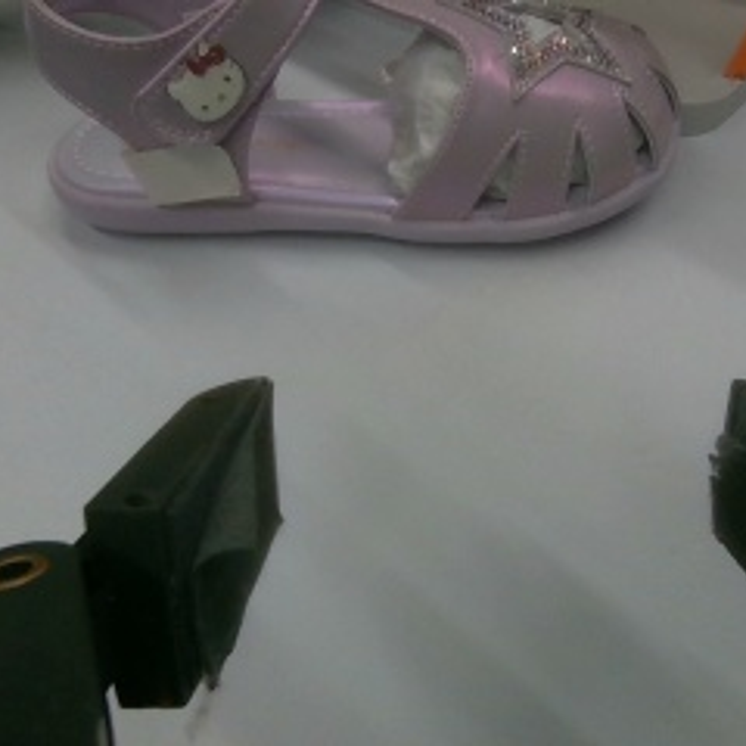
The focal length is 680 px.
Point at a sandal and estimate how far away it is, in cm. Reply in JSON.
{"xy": [200, 156], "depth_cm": 16.2}
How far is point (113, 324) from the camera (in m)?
0.169
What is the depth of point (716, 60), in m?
0.242
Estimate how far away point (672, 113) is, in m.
0.187
